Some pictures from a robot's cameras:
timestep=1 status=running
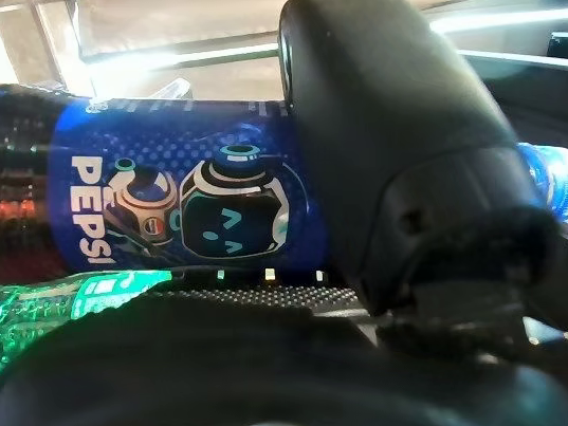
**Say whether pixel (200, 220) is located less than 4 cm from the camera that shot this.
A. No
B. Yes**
A.

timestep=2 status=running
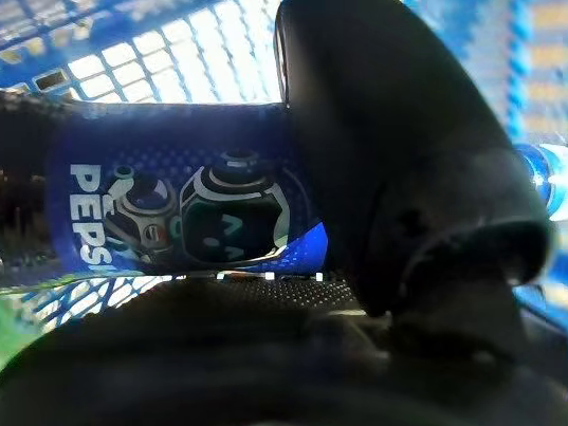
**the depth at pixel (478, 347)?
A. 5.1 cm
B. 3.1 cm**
A.

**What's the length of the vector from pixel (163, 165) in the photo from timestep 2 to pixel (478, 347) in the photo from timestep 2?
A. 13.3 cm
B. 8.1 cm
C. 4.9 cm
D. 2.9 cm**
B.

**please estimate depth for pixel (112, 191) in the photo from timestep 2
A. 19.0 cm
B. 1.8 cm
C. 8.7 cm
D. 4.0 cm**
C.

